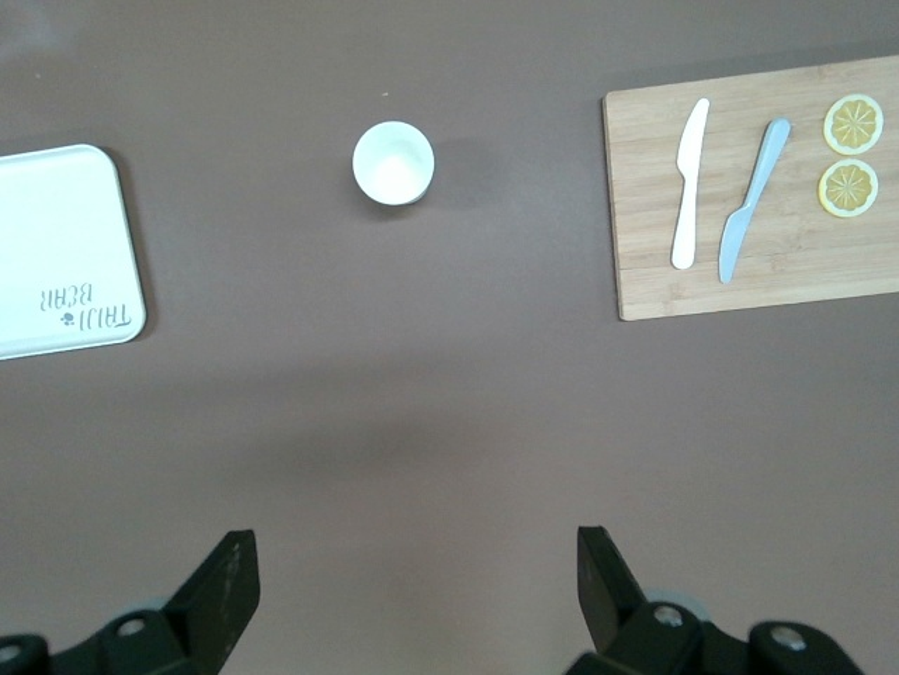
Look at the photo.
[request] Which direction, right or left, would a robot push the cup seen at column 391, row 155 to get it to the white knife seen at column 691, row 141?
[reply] right
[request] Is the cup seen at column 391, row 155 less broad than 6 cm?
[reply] No.
